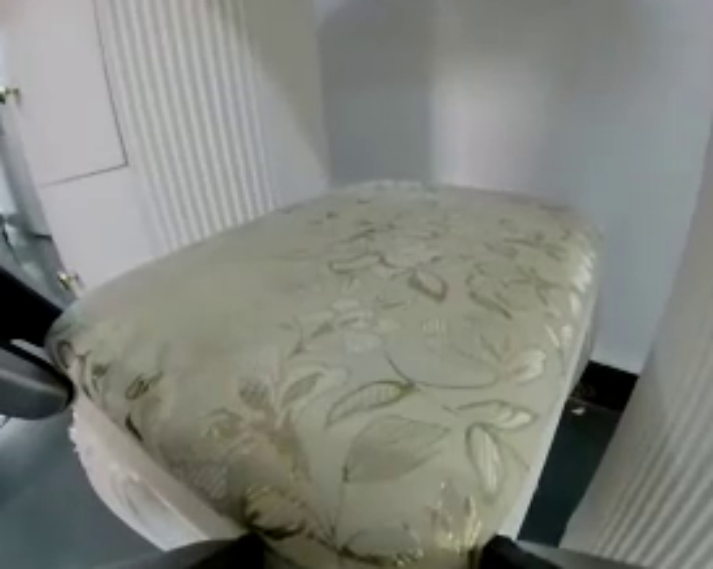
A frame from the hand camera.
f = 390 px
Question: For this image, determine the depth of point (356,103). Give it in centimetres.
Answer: 69.2 cm

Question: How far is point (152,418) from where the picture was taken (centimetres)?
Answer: 11.0 cm

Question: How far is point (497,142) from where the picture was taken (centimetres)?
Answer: 59.6 cm

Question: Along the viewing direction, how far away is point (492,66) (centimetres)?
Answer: 55.5 cm

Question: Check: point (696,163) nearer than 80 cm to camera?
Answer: Yes

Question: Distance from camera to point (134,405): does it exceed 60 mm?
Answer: Yes

